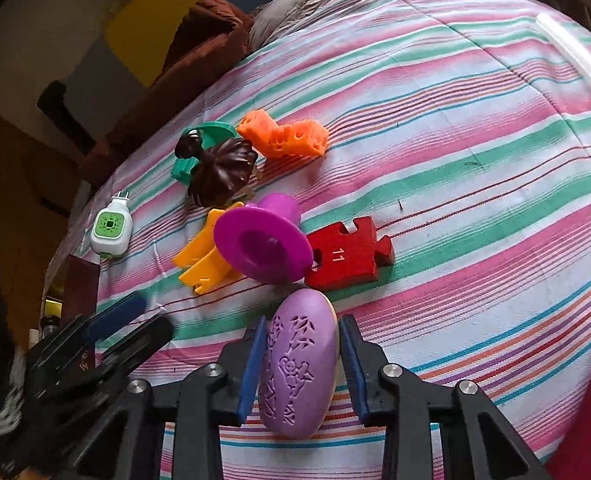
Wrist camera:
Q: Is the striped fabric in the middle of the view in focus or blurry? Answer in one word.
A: Focus
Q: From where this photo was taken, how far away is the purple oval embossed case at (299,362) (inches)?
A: 4.0
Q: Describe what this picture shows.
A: A black gripper is positioned around a purple oval object with a raised pattern on a striped cloth, with several small colourful plastic objects nearby.
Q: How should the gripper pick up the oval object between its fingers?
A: Close both fingers gently on its opposite long sides, then lift it straight up.
